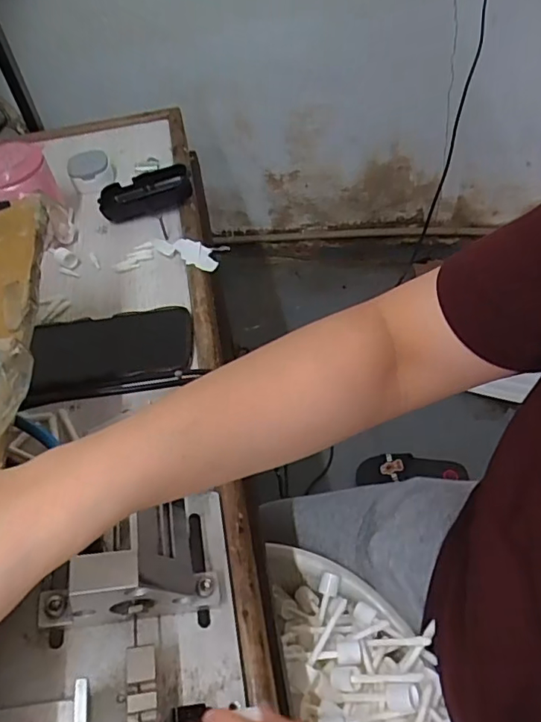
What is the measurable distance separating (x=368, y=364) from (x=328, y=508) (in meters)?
0.357

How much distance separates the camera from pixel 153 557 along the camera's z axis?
313mm

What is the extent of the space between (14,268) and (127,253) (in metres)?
0.235

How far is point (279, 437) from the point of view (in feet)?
0.938

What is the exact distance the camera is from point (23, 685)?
0.309m

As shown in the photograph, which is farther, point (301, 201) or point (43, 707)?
point (301, 201)

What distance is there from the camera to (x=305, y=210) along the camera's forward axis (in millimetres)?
1617

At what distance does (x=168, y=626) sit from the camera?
34.4 cm

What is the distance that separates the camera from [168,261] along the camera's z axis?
604 millimetres

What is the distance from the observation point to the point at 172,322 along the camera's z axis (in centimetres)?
55.0

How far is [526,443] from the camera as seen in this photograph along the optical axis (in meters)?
0.269

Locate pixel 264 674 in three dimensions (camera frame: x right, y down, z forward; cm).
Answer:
(-0.4, 20.2, 34.4)

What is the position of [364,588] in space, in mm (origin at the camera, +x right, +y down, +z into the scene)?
(93, 228, 534)

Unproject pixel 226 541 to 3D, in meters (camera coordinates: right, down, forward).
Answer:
(-0.032, 0.132, 0.391)

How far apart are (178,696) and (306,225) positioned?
1487 millimetres

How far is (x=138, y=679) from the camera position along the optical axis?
294 millimetres

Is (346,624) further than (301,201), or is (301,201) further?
(301,201)

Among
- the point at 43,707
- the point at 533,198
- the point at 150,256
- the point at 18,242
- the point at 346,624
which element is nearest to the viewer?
the point at 43,707

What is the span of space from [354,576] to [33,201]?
458 mm

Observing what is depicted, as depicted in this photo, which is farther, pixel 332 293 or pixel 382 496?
pixel 332 293

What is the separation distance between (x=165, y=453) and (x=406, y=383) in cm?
14.5

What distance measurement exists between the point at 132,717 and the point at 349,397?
206 millimetres

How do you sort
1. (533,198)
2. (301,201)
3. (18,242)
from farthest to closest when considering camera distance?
(301,201) → (533,198) → (18,242)
